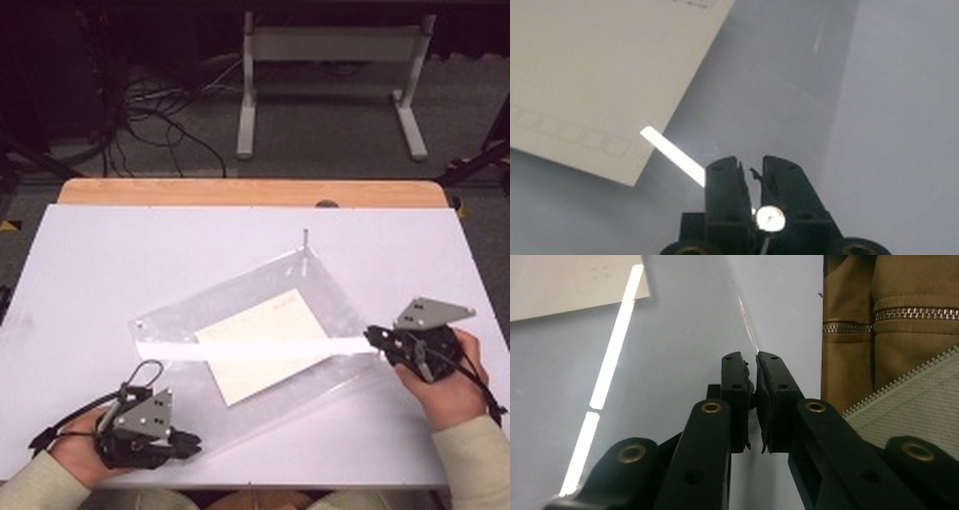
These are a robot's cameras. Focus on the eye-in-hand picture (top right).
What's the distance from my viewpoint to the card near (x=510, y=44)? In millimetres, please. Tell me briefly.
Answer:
Looks like 205 mm.
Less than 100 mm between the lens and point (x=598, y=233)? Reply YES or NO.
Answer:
NO
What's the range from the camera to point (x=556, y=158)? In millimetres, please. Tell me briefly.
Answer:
I'd say 167 mm.
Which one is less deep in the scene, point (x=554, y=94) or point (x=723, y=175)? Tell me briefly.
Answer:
The nearer one is point (x=723, y=175).
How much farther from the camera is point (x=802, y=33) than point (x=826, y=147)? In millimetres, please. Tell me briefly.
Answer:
Looks like 49 mm.
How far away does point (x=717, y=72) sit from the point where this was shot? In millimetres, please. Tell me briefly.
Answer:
216 mm, roughly.
